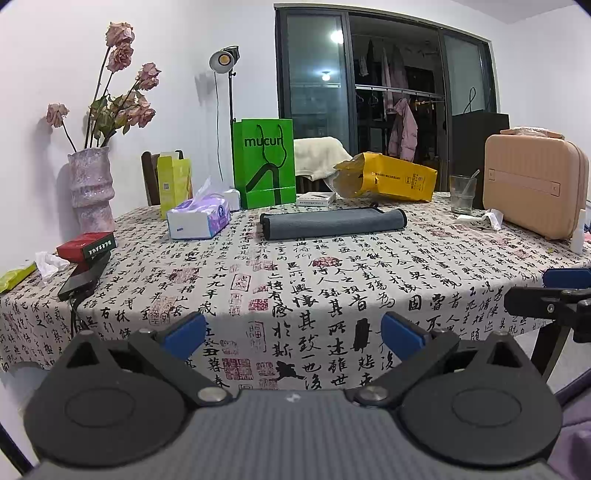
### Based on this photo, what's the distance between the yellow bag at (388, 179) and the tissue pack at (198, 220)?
53.4 cm.

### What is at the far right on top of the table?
It is a beige-pink hard-shell case.

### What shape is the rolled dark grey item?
It is a long, flattened cylinder.

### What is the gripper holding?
Nothing.

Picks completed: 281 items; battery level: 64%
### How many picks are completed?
281 items

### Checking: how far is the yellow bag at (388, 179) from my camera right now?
75.0 cm.

